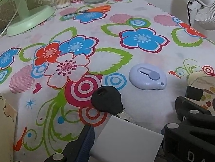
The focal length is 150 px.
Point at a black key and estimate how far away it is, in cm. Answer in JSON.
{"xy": [107, 99], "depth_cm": 15.8}
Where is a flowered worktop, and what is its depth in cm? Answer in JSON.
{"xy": [137, 54], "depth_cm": 21.1}
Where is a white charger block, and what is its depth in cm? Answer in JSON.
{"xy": [127, 149], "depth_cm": 10.0}
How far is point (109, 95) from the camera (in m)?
0.162
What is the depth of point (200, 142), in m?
0.061
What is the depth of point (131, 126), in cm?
11.2
